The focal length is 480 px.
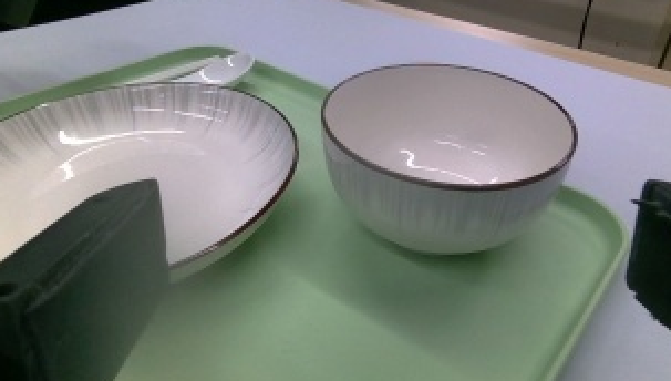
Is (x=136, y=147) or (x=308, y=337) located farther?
(x=136, y=147)

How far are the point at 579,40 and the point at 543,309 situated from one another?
7.046 ft

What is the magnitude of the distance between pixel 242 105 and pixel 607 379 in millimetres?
240

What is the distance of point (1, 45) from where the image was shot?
0.50 metres

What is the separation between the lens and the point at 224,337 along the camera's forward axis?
210mm

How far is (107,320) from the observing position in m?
0.07

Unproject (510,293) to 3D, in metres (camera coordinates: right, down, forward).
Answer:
(0.082, 0.048, 0.226)

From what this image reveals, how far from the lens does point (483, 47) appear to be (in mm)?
492

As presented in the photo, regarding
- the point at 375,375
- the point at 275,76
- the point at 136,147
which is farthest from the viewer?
the point at 275,76

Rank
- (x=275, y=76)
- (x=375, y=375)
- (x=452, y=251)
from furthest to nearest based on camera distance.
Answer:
(x=275, y=76), (x=452, y=251), (x=375, y=375)

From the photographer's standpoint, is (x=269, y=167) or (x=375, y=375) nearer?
(x=375, y=375)

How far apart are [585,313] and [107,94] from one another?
30.4 centimetres

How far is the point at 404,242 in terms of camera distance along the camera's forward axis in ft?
0.73

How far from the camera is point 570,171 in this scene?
0.31m

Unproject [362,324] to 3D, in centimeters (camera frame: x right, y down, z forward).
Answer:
(1.2, 5.8, 21.4)

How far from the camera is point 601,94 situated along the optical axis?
405 mm

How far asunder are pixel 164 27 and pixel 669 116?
1.661ft

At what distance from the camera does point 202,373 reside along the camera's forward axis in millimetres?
196

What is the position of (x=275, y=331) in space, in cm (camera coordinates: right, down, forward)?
(-2.5, 6.0, 21.2)

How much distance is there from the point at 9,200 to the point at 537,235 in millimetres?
292

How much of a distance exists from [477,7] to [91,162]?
7.291ft

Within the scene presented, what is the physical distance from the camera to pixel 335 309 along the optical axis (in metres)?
0.22
